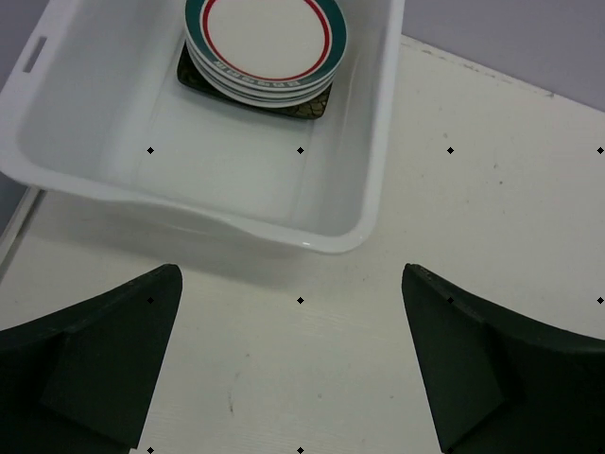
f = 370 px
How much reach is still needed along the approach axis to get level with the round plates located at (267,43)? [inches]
15.1 in.
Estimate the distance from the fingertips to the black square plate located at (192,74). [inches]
14.7 in.
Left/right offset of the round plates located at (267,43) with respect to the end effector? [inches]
1.6 in left.
